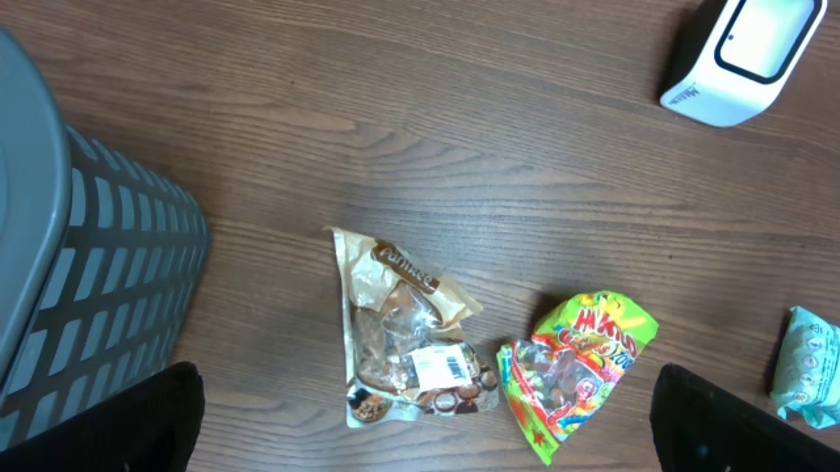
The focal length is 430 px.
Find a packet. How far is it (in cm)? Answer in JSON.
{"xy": [561, 371], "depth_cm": 40.1}
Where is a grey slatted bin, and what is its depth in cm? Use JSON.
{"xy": [103, 227], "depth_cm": 21.0}
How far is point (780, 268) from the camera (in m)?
0.47
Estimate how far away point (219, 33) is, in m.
0.41
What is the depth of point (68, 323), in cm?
20.4
